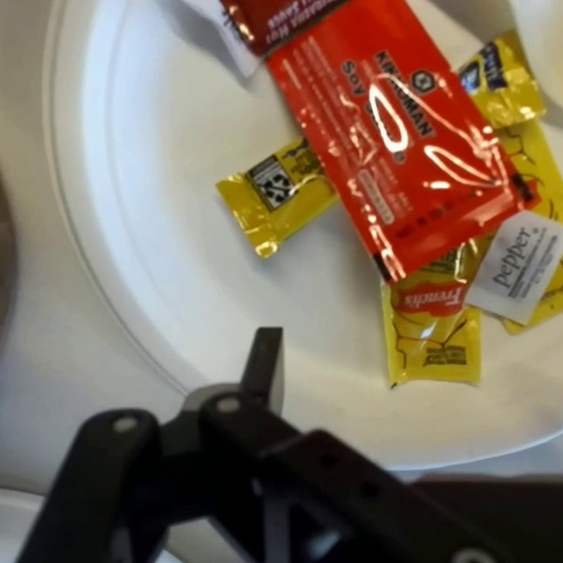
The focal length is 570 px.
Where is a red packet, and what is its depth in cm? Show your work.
Location: (398, 131)
Edge pixels: (327, 172), (464, 89)
Span in pixels = √((464 − 327)² + (172 − 89)²) = 160 px
Real span ≈ 4.6 cm
Depth = focal length × real span / span in pixels = 570 × 4.6 / 160 = 16.4 cm
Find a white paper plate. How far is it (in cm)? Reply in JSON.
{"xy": [158, 126], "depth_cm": 18.5}
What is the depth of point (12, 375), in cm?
21.8
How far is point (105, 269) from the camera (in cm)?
18.6
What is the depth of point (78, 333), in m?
0.213
